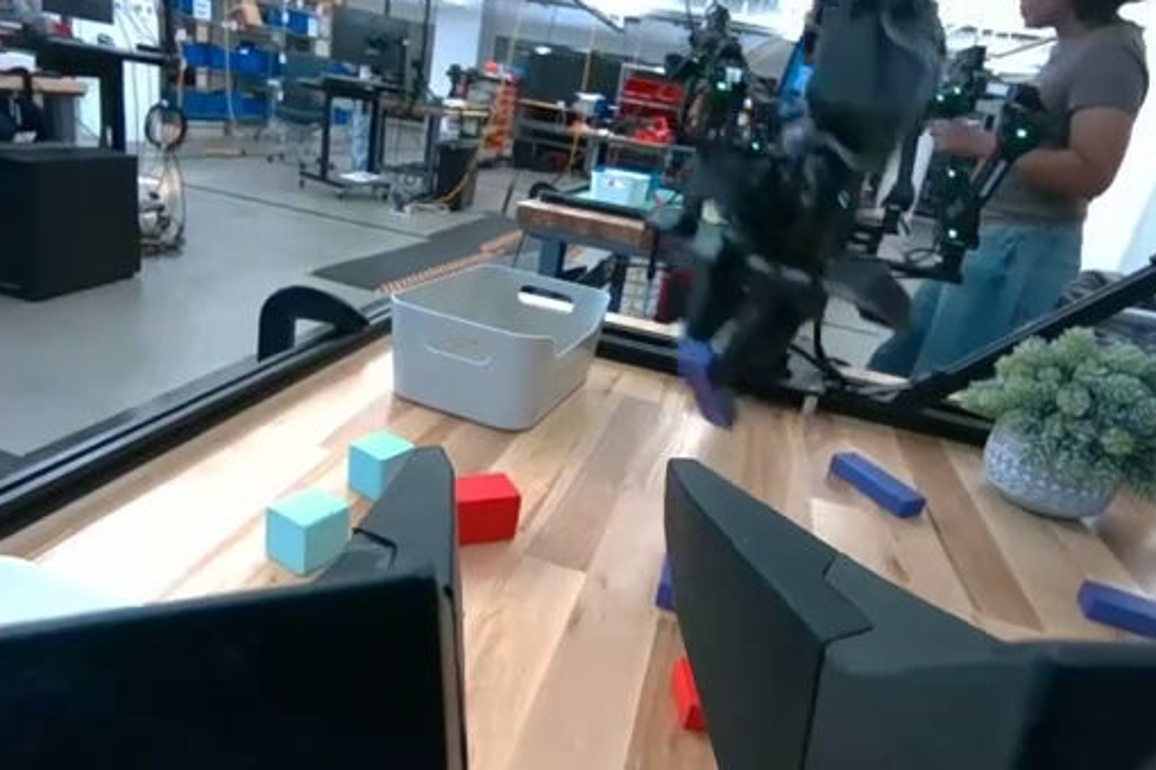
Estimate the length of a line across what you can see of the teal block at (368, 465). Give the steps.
Actual size ≈ 4.1 cm
Edges: (352, 490), (391, 434)
Size in the image = √((391 − 352)² + (490 − 434)²) = 68 px
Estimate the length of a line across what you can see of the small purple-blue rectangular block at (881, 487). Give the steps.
Actual size ≈ 7.7 cm
Edges: (833, 455), (920, 513)
Size in the image = √((920 − 833)² + (513 − 455)²) = 105 px
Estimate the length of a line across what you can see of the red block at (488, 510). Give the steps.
Actual size ≈ 3.7 cm
Edges: (486, 474), (491, 539)
Size in the image = √((491 − 486)² + (539 − 474)²) = 65 px
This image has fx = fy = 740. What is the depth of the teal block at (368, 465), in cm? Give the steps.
Depth = focal length × actual size / size in the image = 740 × 4.1 / 68 = 44.6 cm
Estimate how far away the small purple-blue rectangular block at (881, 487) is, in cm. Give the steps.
Depth = focal length × actual size / size in the image = 740 × 7.7 / 105 = 54.3 cm
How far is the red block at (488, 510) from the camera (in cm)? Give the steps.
Depth = focal length × actual size / size in the image = 740 × 3.7 / 65 = 42.1 cm
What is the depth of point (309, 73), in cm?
459.2
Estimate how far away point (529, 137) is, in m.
4.464
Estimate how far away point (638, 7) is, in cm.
406.7
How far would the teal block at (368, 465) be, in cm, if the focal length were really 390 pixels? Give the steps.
Depth = focal length × actual size / size in the image = 390 × 4.1 / 68 = 23.5 cm
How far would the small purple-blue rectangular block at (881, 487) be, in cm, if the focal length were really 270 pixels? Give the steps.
Depth = focal length × actual size / size in the image = 270 × 7.7 / 105 = 19.8 cm
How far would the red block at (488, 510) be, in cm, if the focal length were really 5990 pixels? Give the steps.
Depth = focal length × actual size / size in the image = 5990 × 3.7 / 65 = 341.0 cm
